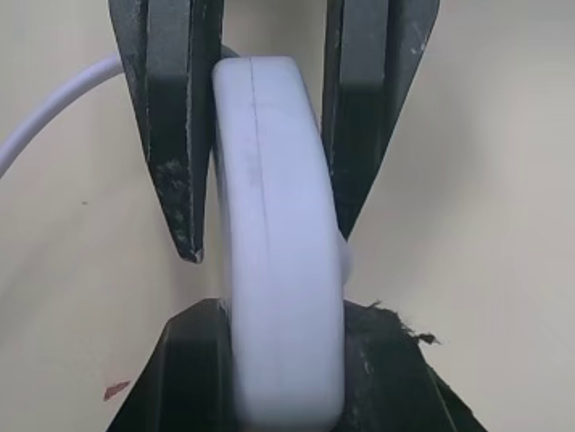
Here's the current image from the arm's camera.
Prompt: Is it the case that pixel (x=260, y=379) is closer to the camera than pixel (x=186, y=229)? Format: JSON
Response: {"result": true}

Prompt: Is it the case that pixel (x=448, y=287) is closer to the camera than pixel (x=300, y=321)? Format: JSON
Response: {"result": false}

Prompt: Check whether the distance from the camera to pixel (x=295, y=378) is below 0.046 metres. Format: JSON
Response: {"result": false}

